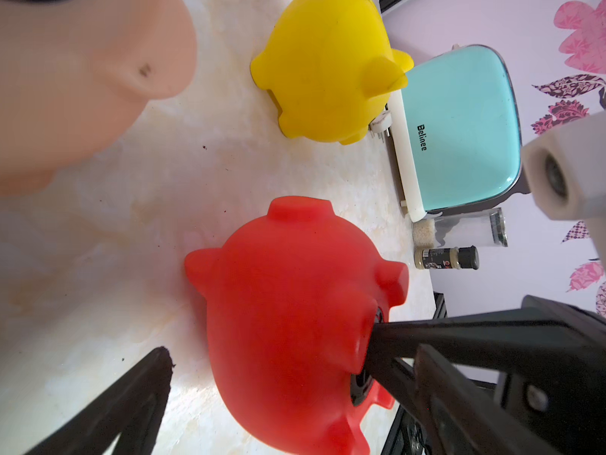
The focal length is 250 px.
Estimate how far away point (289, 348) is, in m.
0.100
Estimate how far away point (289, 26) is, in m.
0.193
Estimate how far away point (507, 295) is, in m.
0.605
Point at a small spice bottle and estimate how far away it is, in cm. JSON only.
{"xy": [437, 258], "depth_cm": 49.9}
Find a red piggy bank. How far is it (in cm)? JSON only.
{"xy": [298, 285], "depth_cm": 10.5}
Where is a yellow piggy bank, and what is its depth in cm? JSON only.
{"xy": [328, 67], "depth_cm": 18.9}
